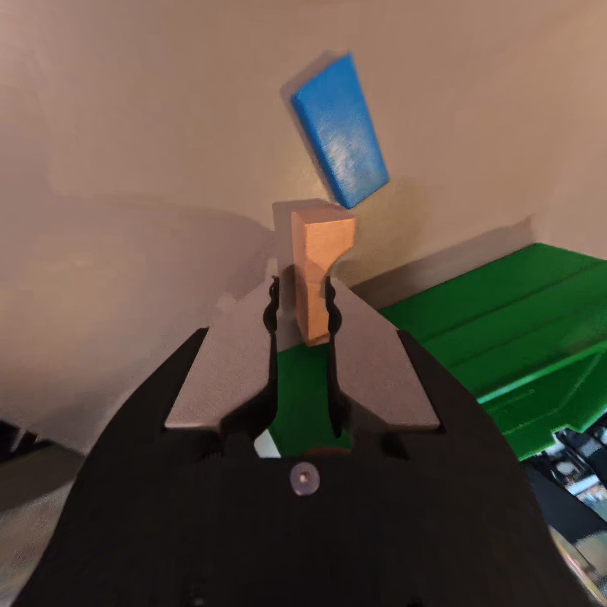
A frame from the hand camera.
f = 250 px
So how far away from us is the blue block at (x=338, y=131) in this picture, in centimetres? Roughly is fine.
That's 12 cm.
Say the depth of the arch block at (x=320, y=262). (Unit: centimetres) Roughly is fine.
The depth is 15 cm.
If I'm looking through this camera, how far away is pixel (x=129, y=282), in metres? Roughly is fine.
Roughly 0.15 m from the viewpoint.
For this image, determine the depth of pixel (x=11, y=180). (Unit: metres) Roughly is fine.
Roughly 0.11 m.
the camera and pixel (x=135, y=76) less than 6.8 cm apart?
no
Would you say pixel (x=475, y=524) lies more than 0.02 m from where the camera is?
yes
